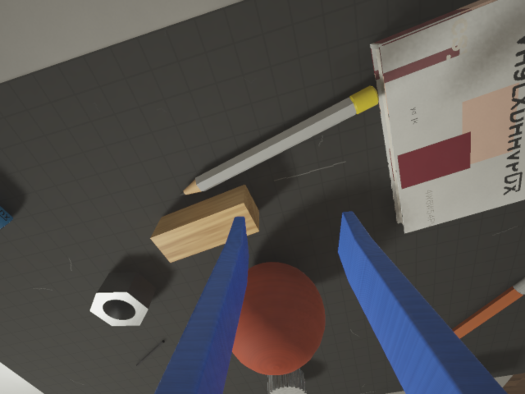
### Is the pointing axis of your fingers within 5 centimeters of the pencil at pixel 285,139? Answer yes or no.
Yes.

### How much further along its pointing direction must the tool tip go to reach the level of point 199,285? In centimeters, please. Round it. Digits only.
6

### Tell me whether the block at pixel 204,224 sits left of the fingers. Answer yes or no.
Yes.

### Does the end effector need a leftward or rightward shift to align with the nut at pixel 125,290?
left

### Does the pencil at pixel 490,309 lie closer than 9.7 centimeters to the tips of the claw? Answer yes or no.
No.

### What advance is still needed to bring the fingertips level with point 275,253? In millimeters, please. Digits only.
65

